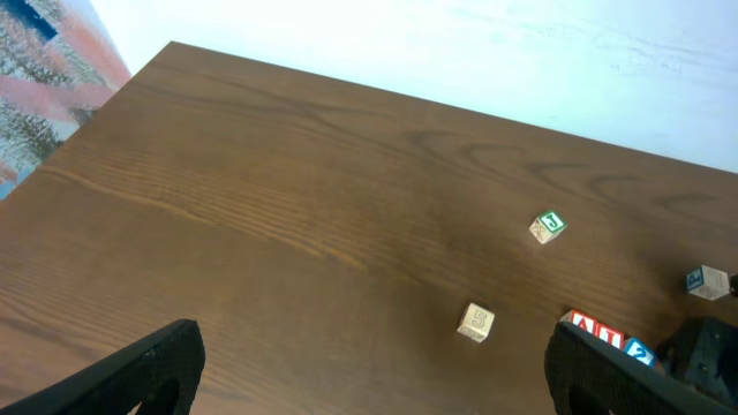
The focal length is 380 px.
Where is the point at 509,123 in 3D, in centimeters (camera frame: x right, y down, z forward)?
(23.9, -14.6, 65.1)

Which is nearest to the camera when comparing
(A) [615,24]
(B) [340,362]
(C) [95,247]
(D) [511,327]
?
(B) [340,362]

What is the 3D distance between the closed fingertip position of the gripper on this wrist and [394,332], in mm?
367

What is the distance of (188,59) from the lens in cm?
70.9

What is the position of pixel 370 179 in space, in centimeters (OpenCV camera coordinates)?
(-0.2, -4.3, 57.0)

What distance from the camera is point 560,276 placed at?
0.494 m

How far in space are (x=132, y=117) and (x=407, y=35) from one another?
480 mm

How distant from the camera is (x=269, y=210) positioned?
53.0 cm

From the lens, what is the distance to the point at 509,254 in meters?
0.509

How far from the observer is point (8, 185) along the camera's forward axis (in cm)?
76.2

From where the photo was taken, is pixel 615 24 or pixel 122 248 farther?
pixel 615 24

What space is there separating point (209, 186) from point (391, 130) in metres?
0.299

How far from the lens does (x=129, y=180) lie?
54.7cm

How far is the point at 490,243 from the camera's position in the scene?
516 millimetres

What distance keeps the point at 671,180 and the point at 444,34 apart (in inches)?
17.18

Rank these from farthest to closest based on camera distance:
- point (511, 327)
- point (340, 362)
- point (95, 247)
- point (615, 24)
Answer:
point (615, 24) → point (95, 247) → point (511, 327) → point (340, 362)

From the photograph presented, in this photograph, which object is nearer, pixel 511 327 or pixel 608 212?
pixel 511 327

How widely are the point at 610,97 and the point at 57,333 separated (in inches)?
33.02

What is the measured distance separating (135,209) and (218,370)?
26.3 centimetres

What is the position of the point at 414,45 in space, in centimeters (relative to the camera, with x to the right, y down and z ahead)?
(7.3, -27.7, 63.8)

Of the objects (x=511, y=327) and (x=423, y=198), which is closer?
(x=511, y=327)

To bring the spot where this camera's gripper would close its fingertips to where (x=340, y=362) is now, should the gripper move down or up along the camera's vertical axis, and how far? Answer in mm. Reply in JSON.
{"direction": "down", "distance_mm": 141}

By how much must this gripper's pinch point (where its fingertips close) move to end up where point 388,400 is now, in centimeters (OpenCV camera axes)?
(1.8, 17.4, 30.7)

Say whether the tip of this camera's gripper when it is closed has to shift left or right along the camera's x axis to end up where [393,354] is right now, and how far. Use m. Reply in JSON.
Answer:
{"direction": "right", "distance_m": 0.026}

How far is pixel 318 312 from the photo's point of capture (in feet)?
1.482

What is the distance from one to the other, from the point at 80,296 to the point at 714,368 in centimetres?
66.9

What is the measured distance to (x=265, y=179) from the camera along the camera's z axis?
560mm
